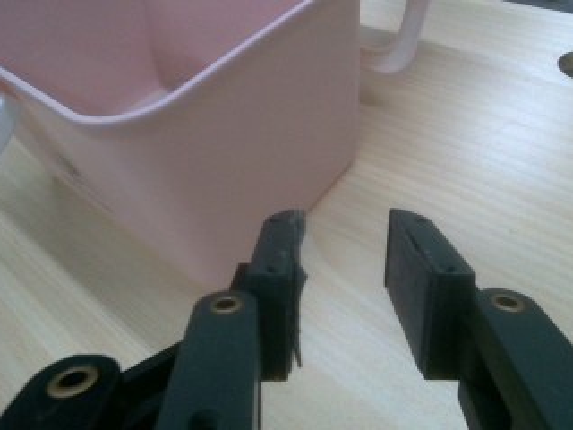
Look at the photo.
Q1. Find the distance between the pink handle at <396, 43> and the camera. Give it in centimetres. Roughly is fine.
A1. about 28 cm

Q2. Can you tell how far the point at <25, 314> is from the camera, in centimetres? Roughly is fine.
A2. about 24 cm

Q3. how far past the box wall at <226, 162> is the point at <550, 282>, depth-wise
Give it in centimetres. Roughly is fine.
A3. about 3 cm

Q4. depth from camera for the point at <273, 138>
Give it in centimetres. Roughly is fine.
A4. about 19 cm

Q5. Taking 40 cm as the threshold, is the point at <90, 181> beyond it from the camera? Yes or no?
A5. no

